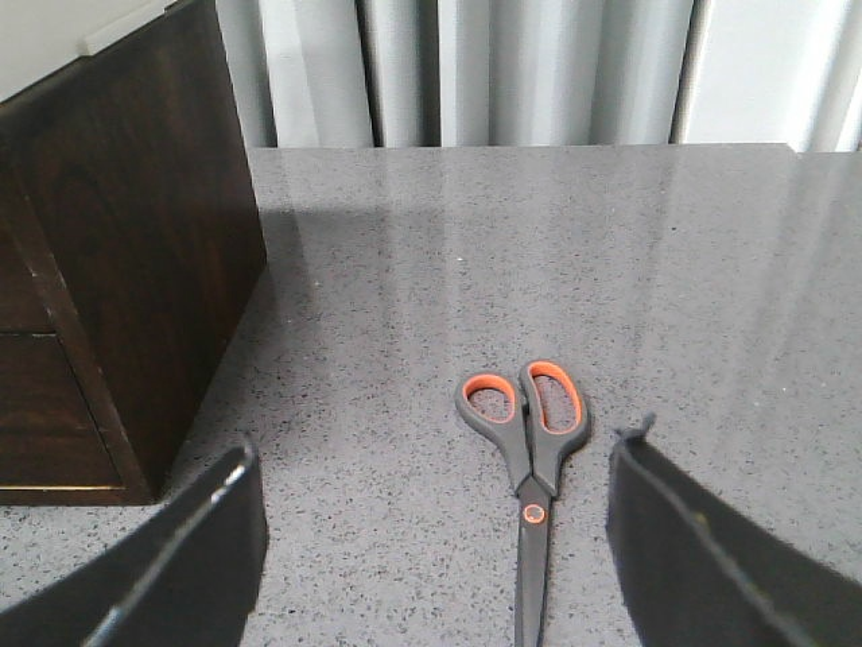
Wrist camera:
Tell me the along-axis distance from the gripper's tips to the scissors at column 527, row 457.
Answer:
Around 0.205m to go.
